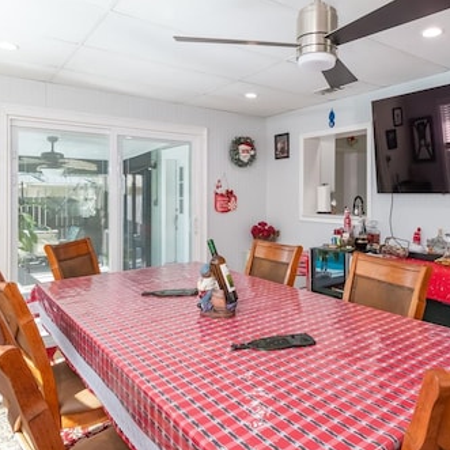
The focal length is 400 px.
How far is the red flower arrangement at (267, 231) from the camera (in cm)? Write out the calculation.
Edge pixels: (250, 229), (280, 233)
Physical size: about 36.5 cm
Size in the image = sqrt((280 - 250)^2 + (233 - 229)^2) = 30 px
Depth = focal length * physical size / size in the image = 400 * 36.5 / 30 = 486.7 cm
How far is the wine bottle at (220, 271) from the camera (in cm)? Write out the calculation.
Edge pixels: (207, 239), (234, 303)
Physical size: about 29.5 cm
Size in the image = sqrt((234 - 207)^2 + (303 - 239)^2) = 69 px
Depth = focal length * physical size / size in the image = 400 * 29.5 / 69 = 171.0 cm
